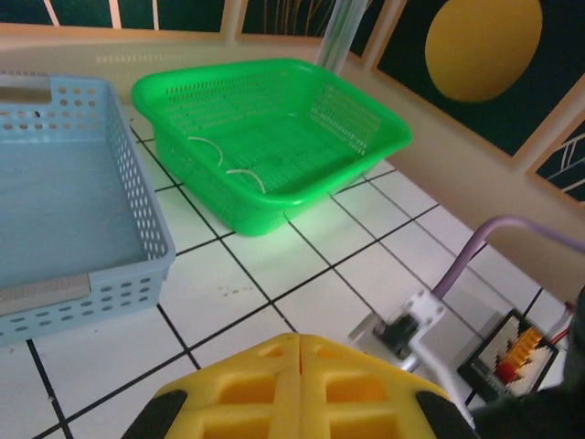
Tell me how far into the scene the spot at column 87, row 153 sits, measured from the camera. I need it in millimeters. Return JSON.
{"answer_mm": 448}
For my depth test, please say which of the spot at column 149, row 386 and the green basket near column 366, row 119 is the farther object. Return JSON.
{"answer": "green basket near column 366, row 119"}
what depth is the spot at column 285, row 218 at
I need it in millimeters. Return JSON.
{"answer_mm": 445}
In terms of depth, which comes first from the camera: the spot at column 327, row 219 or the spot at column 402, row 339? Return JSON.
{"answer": "spot at column 402, row 339"}
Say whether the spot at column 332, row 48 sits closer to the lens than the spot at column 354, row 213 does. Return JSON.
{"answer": false}
